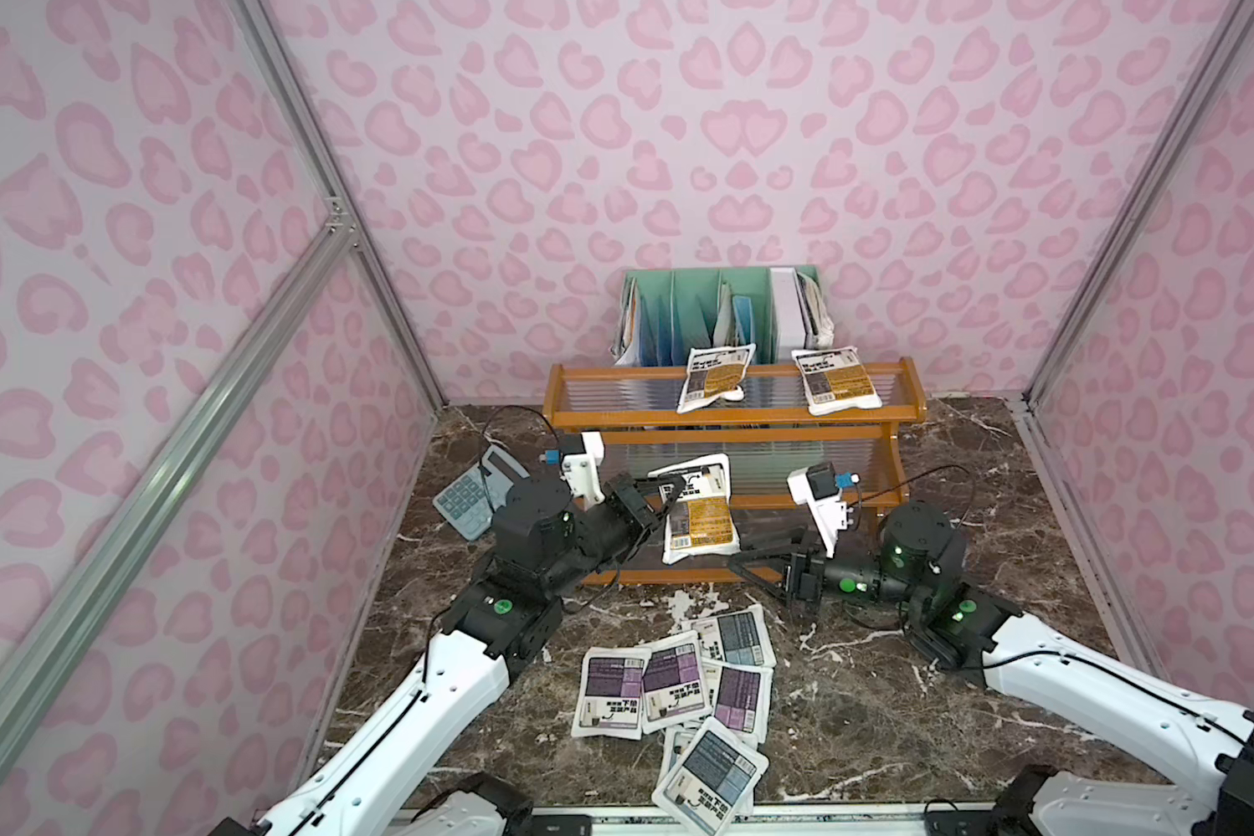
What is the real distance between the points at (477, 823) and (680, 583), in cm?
44.2
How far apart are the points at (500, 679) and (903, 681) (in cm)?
59.1
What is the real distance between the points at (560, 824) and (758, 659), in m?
0.328
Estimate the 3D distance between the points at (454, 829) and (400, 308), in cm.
84.2
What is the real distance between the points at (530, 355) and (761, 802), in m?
0.849
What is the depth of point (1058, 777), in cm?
65.3
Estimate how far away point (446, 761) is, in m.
0.821
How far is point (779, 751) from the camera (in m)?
0.825
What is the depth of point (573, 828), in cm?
76.4
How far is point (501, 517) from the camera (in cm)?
53.7
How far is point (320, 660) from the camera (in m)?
0.927
